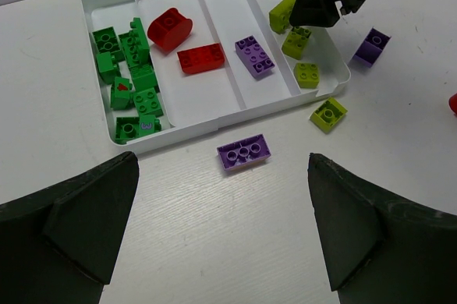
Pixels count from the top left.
Prompt: Asked to hand over the left-hand one of the two as seen in the picture, which would you give, the green lego at (x=331, y=111) or the purple brick at (x=244, y=153)?
Response: the purple brick

Prompt: The purple brick at (x=244, y=153) is not as close as the green lego at (x=331, y=111) to which side edge of the photo, right or left?
Response: right

